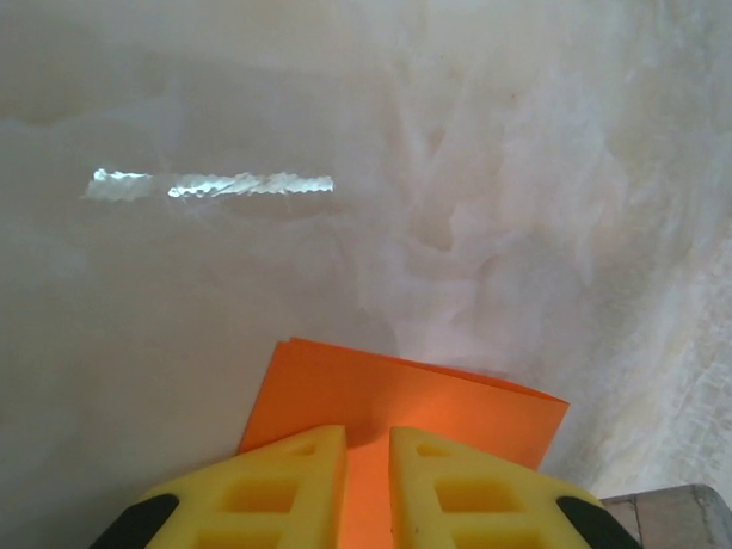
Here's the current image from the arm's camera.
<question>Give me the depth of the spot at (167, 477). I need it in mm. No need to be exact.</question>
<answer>72 mm</answer>
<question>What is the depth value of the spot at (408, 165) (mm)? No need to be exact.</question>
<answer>86 mm</answer>
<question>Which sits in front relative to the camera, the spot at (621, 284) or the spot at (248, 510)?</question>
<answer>The spot at (248, 510)</answer>
